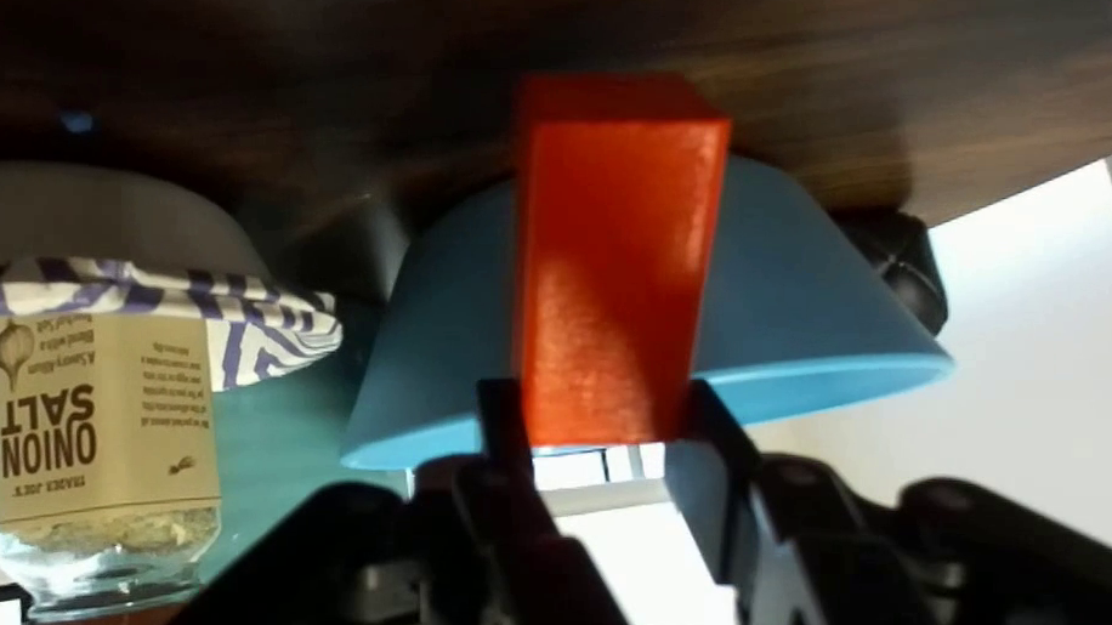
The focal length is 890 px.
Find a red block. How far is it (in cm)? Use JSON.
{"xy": [623, 137], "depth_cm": 14.0}
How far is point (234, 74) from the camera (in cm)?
16.8
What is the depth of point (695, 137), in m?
0.14
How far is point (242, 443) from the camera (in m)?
0.29
